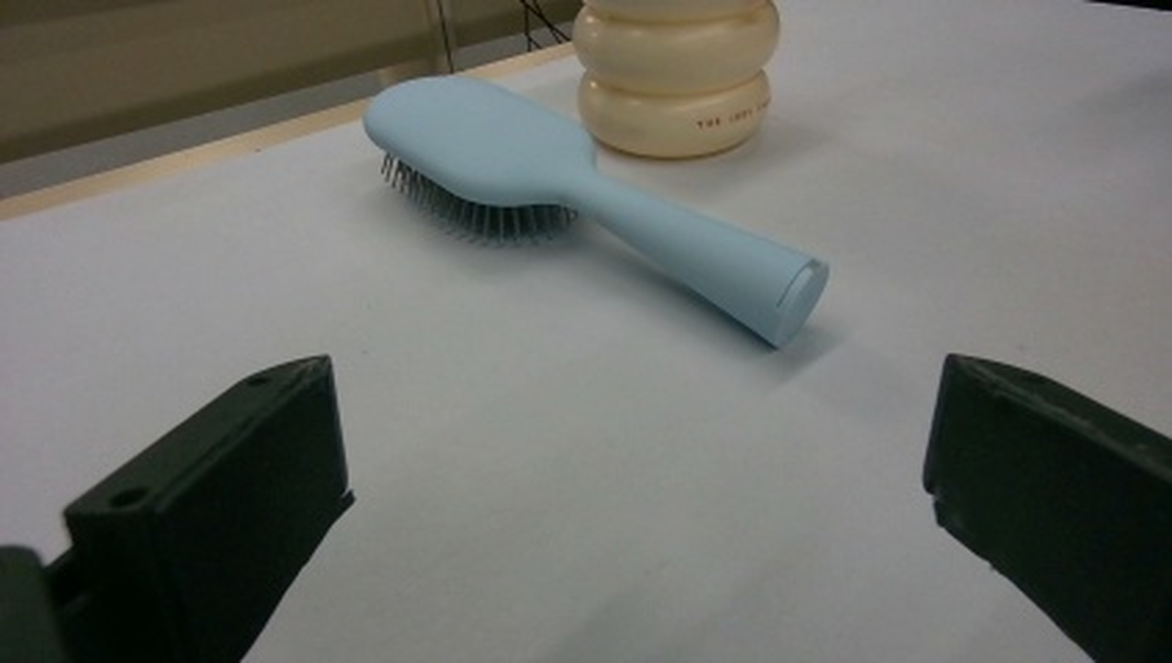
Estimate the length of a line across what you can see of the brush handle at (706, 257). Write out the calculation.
Actual size ≈ 10.0 cm
Edges: (572, 191), (810, 309)
Size in pixels = √((810 − 572)² + (309 − 191)²) = 266 px
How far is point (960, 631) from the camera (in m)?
0.134
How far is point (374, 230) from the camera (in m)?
0.279
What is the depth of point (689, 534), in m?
0.154
